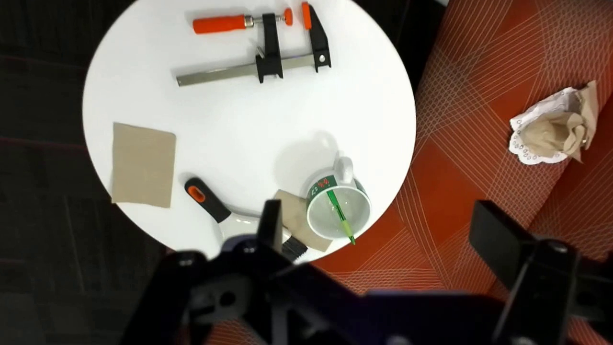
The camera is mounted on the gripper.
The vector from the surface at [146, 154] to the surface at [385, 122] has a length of forty-four centimetres.
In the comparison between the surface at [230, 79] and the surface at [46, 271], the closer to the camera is the surface at [230, 79].
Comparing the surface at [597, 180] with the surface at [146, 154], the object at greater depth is the surface at [597, 180].
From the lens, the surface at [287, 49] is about fifty-seven centimetres away.
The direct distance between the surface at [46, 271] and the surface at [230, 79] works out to one hundred fifty-eight centimetres.
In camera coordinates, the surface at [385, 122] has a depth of sixty-six centimetres.
